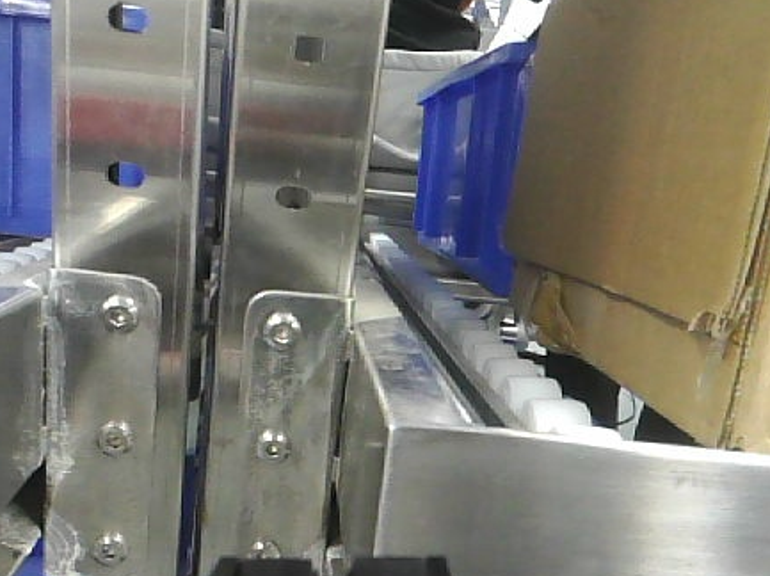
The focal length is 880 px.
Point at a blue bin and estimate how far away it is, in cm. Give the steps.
Location: (475, 109)
Endpoints: (459, 267), (478, 58)
Apparent span = √((478 - 459)² + (267 - 58)²) = 210 px
True span ≈ 17.3 cm
Depth = focal length · true span / apparent span = 880 · 17.3 / 210 = 72.5 cm
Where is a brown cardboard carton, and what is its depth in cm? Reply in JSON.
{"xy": [705, 223], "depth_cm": 29.7}
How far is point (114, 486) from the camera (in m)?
0.340
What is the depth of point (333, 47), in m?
0.292
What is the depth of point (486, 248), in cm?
69.3
